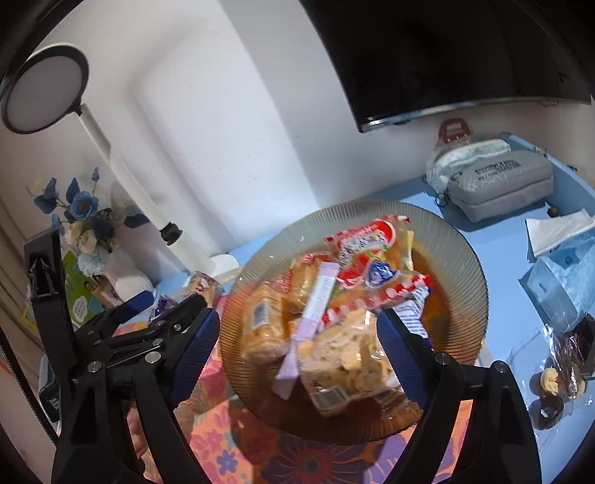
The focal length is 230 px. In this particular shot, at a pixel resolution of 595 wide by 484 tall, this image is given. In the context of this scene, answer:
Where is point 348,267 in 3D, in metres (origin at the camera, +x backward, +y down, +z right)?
(-0.207, 0.017, 0.048)

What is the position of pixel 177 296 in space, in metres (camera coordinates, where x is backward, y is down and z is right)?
(-0.416, 0.097, -0.242)

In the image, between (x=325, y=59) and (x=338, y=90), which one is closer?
(x=325, y=59)

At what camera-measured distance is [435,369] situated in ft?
0.203

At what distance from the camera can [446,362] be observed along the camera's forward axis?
6.3cm

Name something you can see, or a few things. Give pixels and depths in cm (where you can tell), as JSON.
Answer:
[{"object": "red-and-white snack bag", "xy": [372, 268], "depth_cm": 18.3}, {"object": "ribbed smoky glass plate", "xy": [465, 253]}]

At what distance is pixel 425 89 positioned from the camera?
203 mm

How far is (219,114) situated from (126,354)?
35.0 cm

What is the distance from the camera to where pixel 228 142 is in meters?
0.341

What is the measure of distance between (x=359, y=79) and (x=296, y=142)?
16.6 centimetres

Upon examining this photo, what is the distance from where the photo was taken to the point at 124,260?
0.452 meters

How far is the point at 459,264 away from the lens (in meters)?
0.179

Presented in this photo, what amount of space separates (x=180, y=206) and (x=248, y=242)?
16.5cm

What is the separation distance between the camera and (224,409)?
0.224 m

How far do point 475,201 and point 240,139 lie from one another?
1.205 feet

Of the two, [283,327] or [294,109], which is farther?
[294,109]

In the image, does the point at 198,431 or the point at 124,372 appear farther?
the point at 198,431

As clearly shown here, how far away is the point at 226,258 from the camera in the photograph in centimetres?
44.1
